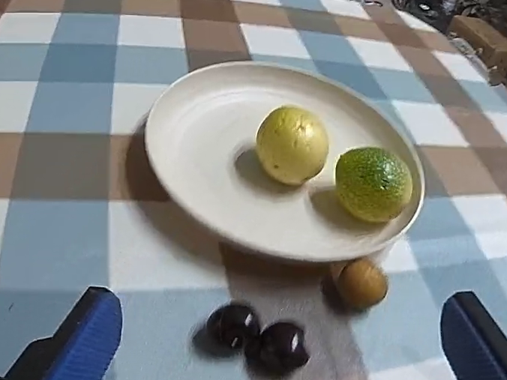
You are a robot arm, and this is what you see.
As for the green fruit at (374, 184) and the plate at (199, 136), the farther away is the plate.
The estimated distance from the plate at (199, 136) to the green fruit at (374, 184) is 129 millimetres.
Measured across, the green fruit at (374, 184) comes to 49 millimetres.
